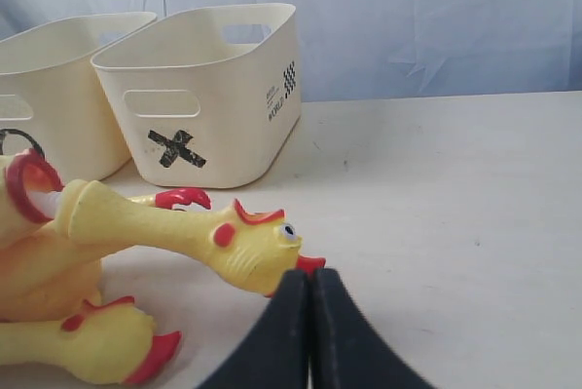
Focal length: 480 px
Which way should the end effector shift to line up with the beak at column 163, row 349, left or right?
Left
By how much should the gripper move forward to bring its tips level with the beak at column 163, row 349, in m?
0.169 m
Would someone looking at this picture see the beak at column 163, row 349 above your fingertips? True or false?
False
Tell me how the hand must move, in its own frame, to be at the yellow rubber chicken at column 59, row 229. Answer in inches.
5.9 in left; 2.4 in down; 6.5 in forward
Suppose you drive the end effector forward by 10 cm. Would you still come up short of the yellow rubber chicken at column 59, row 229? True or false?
True
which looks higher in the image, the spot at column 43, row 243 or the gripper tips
The spot at column 43, row 243
